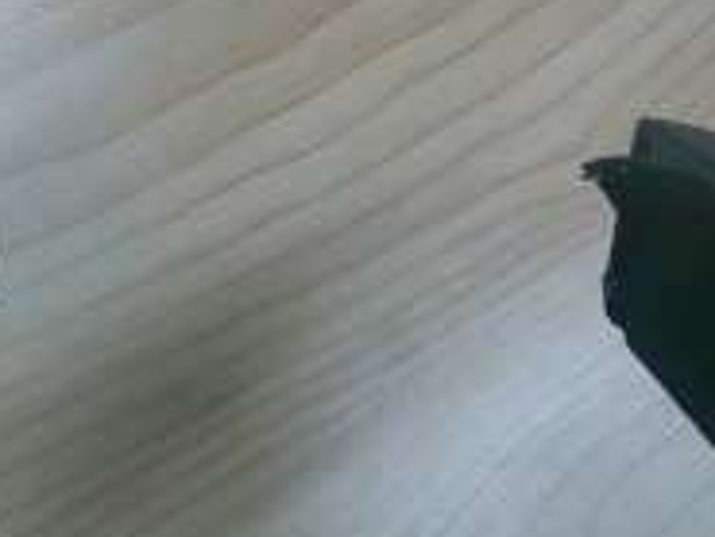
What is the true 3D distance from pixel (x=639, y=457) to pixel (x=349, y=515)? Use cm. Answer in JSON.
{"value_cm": 5.8}

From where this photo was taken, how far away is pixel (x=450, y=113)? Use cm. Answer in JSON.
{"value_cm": 17.6}

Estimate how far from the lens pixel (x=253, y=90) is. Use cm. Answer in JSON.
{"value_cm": 16.6}

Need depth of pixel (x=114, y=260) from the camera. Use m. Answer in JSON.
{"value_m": 0.152}

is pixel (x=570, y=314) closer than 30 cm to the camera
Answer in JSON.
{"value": true}

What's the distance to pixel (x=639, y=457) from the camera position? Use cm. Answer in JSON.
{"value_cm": 17.2}

